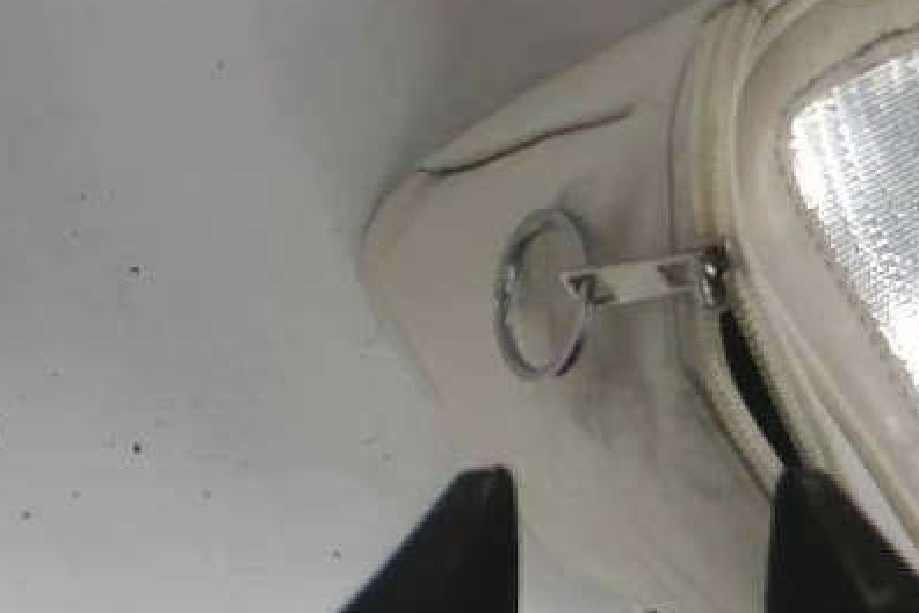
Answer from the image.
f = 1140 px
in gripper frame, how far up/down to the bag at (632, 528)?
down 5.6 cm

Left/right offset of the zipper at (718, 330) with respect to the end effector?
right 1.2 cm

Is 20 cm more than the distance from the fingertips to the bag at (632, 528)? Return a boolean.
true

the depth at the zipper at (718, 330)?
around 16.6 cm

